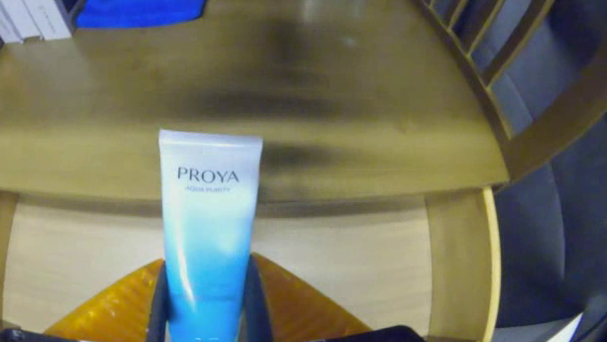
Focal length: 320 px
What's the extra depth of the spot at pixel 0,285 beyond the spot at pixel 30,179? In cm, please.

About 3.2cm

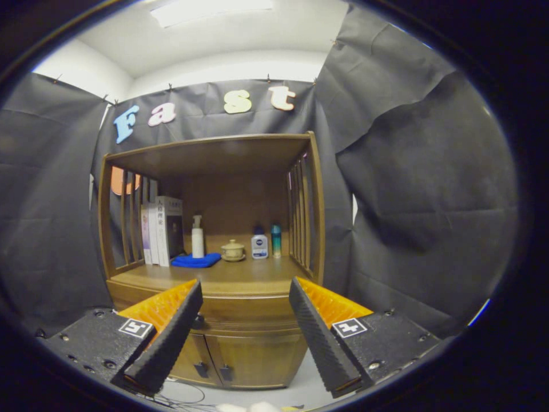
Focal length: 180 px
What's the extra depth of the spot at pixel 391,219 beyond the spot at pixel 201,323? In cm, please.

About 36.0cm

